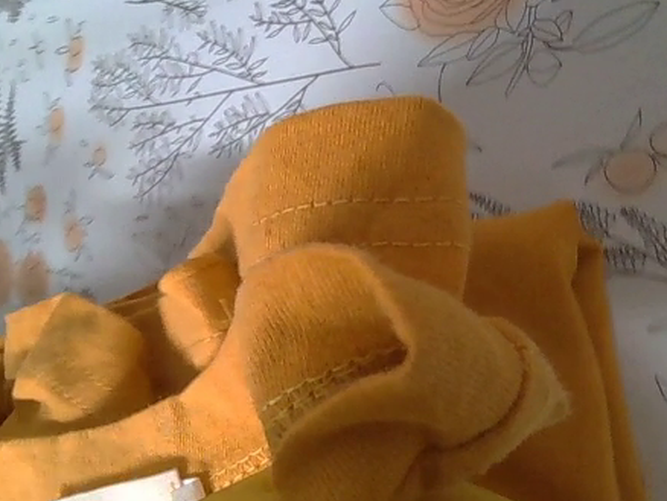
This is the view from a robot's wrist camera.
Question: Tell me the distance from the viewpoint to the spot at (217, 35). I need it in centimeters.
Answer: approximately 22.9 cm

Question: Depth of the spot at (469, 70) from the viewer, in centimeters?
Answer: approximately 17.0 cm

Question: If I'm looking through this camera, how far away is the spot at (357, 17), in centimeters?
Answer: approximately 19.3 cm

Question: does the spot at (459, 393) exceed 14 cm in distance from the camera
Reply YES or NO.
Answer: NO

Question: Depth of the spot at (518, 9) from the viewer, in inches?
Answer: approximately 6.4 in

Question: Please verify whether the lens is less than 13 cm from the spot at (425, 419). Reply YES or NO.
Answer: YES

